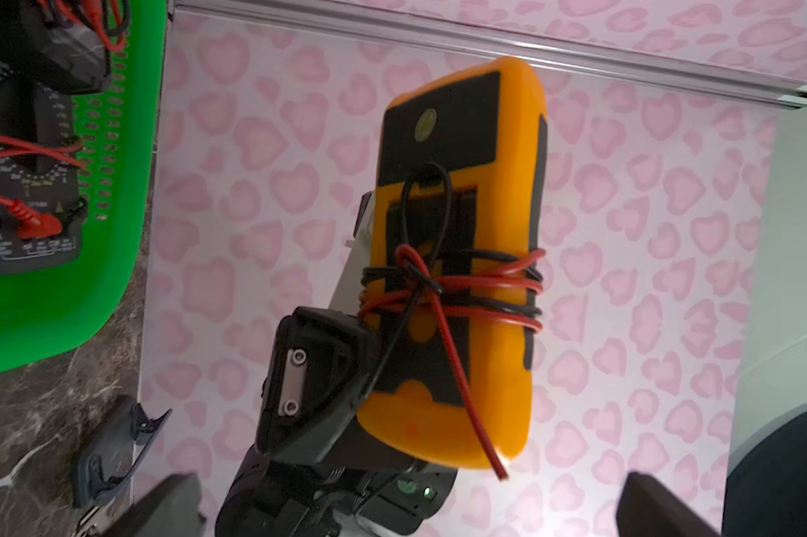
- Should you shift left or right to be lined up with the orange-cased meter?
- Right
- I'm the arm. In my wrist camera, how far is the orange-cased meter above or below where I'm pointing (m)?
- 0.054 m up
- How much does the wrist need to advance for the fingertips to be even with the orange-cased meter (m)?
- About 0.104 m
